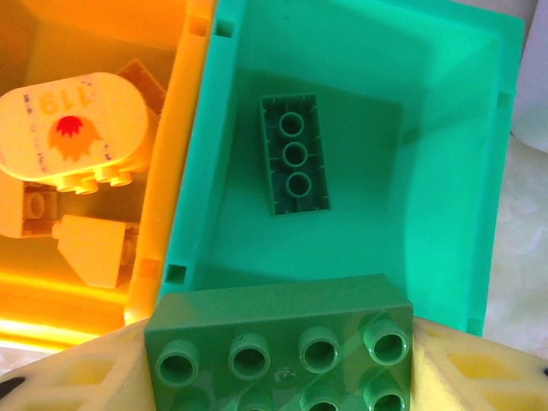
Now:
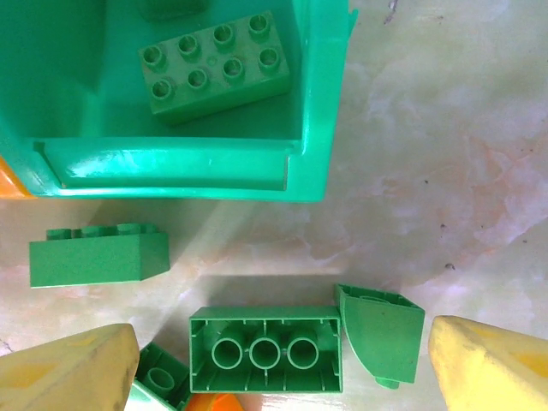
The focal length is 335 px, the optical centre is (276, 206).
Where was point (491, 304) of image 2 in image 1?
out of view
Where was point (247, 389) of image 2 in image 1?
out of view
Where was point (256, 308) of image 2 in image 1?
out of view
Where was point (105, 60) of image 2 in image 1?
[220, 229]
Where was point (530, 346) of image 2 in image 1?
on the gripper
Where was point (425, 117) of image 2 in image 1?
hidden
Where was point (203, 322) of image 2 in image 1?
out of view
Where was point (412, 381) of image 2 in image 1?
out of view
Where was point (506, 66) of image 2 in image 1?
[527, 292]
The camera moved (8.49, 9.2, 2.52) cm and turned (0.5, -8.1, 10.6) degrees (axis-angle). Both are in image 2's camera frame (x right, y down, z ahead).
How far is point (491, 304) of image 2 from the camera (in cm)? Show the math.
Same point in image 1: out of view, so can't triangulate
Depth by eye: about 15.6 cm
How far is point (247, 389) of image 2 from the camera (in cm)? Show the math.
Same point in image 1: out of view, so can't triangulate
Depth by eye: about 13.7 cm
